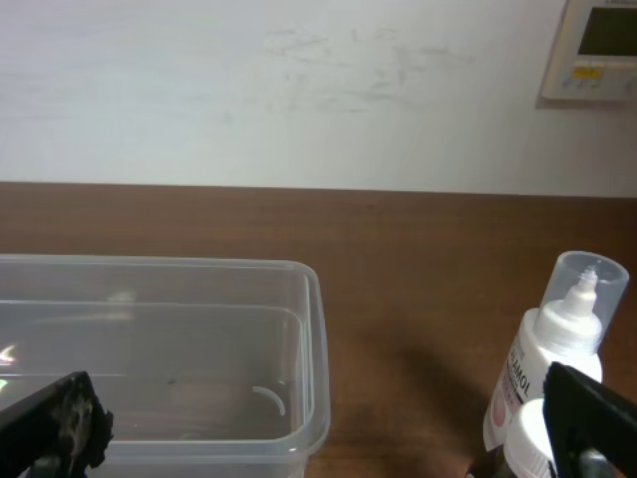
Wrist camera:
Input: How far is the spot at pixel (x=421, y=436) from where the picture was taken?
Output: 31.0 centimetres
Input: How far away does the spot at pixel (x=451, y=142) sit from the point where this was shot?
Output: 60.6 centimetres
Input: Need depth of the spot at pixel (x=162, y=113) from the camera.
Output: 56.5 centimetres
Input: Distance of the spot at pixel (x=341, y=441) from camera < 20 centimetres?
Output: no
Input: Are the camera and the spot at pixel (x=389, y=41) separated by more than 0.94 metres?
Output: no
